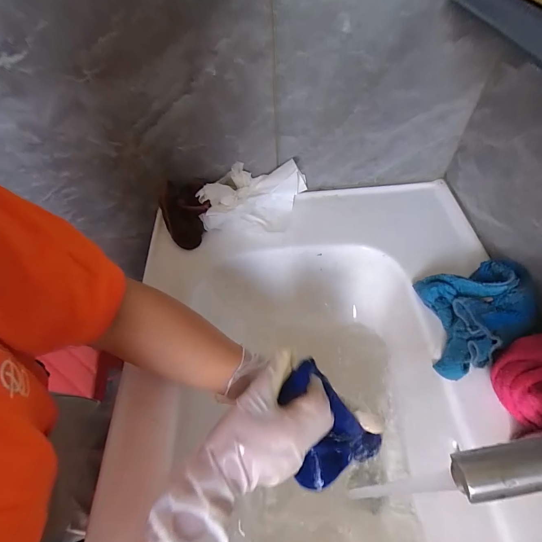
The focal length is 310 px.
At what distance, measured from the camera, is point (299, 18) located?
35.7 cm

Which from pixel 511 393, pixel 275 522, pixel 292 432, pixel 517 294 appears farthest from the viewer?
pixel 275 522

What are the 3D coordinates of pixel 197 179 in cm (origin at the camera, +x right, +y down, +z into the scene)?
(-11.6, -14.4, 49.6)

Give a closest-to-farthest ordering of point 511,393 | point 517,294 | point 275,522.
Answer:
point 511,393
point 517,294
point 275,522

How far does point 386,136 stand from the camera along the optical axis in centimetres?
46.1

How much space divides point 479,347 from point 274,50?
1.329ft

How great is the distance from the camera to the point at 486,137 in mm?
423

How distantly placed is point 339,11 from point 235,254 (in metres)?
0.32

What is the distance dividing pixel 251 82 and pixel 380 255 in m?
0.29

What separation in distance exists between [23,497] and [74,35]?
43.1 cm

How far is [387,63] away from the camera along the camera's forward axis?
0.39 metres

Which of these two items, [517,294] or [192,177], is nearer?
[517,294]

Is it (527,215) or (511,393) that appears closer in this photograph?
(511,393)

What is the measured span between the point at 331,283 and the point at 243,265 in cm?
14.1

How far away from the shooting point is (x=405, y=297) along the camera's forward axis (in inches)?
18.22

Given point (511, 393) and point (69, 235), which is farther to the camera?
point (511, 393)

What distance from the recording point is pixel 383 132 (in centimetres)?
45.6

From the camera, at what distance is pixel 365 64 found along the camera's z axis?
38.3 cm

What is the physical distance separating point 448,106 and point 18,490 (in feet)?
1.93

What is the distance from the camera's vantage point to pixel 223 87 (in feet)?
1.31

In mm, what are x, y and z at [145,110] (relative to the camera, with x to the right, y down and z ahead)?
(-163, -209, 410)

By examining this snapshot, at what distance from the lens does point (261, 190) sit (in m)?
0.48

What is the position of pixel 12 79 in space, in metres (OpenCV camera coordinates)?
(-0.308, -0.228, 0.376)
